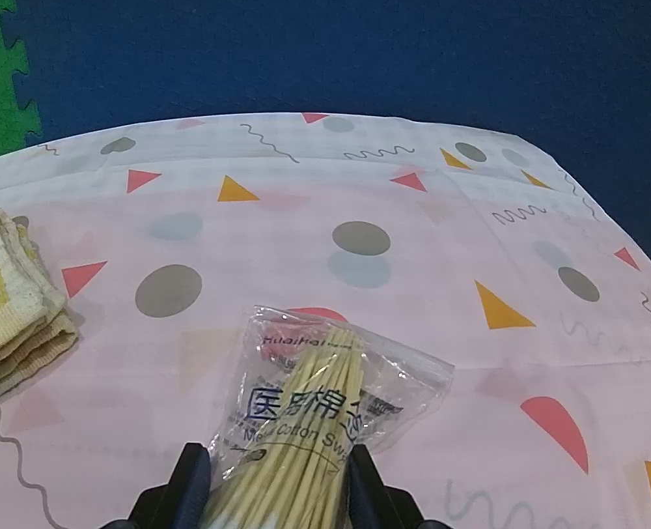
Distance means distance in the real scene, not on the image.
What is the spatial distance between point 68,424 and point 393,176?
25.2 centimetres

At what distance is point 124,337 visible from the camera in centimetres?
14.8

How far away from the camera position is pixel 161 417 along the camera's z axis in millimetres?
122

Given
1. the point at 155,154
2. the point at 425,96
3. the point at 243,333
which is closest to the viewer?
the point at 243,333

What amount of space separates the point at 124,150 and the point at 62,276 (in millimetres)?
159

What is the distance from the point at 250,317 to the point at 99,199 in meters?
0.156

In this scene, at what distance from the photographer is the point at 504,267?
215mm

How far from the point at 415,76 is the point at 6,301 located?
1.282ft

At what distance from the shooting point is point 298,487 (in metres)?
0.087

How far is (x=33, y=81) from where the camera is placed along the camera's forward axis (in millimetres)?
297

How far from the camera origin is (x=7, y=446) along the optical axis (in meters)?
0.100

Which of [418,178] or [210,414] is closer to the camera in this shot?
[210,414]

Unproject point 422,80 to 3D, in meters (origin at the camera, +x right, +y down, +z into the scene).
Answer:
(0.103, -0.193, 0.376)

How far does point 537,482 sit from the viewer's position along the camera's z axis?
0.376ft

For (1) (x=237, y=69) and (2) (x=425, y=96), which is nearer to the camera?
(1) (x=237, y=69)

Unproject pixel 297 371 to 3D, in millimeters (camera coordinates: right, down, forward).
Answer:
(-9, 35, 130)

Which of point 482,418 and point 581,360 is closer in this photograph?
point 482,418

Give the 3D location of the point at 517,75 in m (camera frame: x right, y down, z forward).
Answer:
(0.219, -0.222, 0.379)

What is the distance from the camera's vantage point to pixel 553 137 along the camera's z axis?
0.426m

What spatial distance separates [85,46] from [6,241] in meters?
0.249

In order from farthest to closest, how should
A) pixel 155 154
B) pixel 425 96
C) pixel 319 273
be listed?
pixel 425 96, pixel 155 154, pixel 319 273

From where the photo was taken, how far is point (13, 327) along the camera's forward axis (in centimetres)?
11.4
